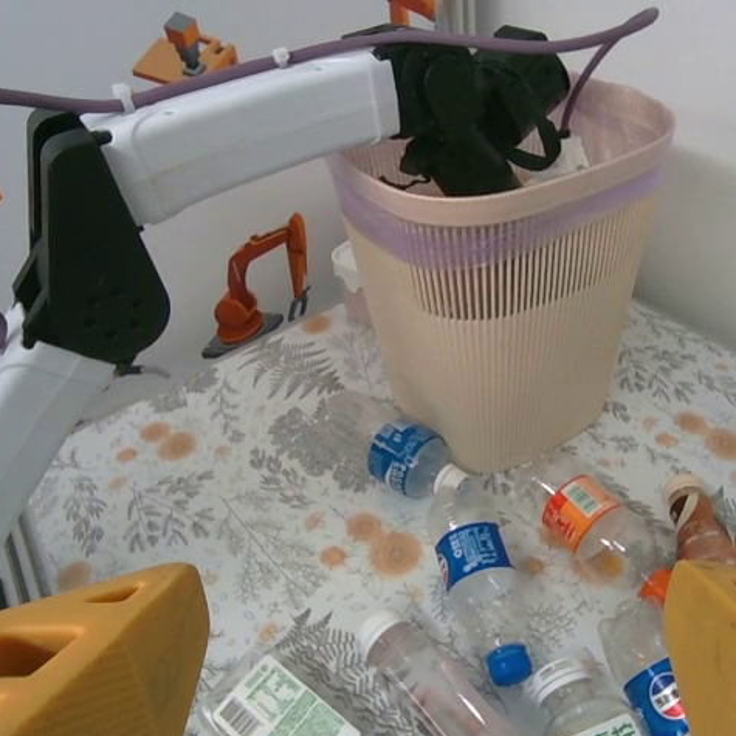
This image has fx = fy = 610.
If a robot misplaced the blue label @ (473, 549) onto the brown bottle @ (701, 535)'s location, which direction in the image fixes it, left or right?
(1) right
(2) left
(2) left
If the brown bottle @ (701, 535) is dragged toward the blue label @ (473, 549), which side of the brown bottle @ (701, 535) leads, left or right?
(1) right
(2) left
(2) left
